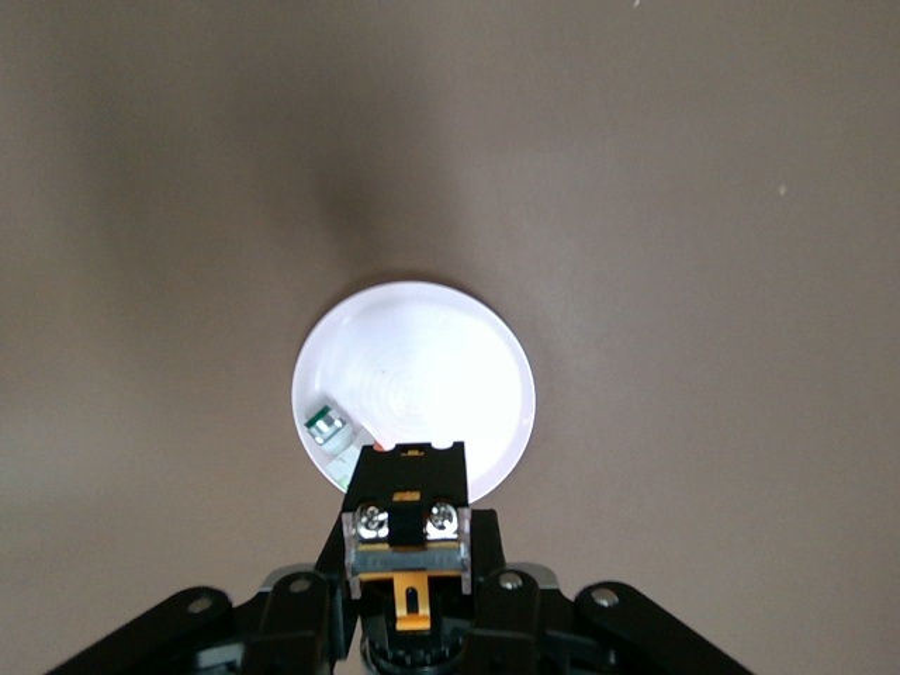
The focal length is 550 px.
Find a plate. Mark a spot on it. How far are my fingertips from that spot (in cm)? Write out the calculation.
Where the fingertips would meet: pixel (417, 537), depth: about 16.4 cm
Plate: pixel (416, 362), depth: about 41.6 cm
Ahead = object depth - fingertip depth = 41.6 - 16.4 = 25.2 cm
Right of the fingertips: about -1.7 cm
Down from the fingertips: about -4.3 cm
Total distance = sqrt(ahead^2 + right^2 + down^2) = sqrt(25.2^2 + (-1.7)^2 + (-4.3)^2) = 25.6 cm
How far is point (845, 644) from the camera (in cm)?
45.9
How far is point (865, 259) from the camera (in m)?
0.396
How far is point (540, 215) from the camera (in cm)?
39.7
